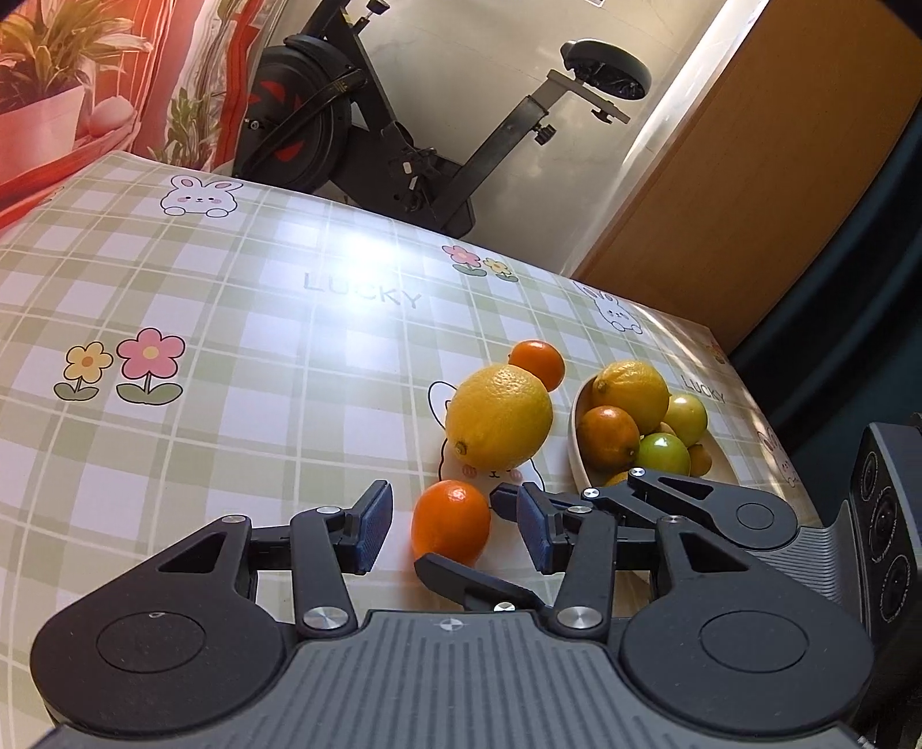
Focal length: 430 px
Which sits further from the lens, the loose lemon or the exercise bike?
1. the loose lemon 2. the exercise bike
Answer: 2
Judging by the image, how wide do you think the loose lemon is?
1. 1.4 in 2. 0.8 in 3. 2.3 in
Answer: 3
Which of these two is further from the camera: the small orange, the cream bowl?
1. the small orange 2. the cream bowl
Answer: 2
